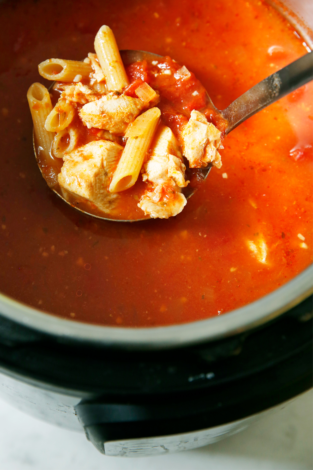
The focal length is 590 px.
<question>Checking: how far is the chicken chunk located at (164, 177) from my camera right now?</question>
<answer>279 millimetres.</answer>
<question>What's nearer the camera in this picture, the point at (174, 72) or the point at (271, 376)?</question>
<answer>The point at (271, 376).</answer>
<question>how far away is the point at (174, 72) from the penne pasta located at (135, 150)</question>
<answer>58 millimetres.</answer>
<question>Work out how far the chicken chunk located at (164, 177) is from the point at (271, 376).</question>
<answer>112 millimetres.</answer>
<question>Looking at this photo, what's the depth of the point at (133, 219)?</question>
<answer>286 millimetres.</answer>
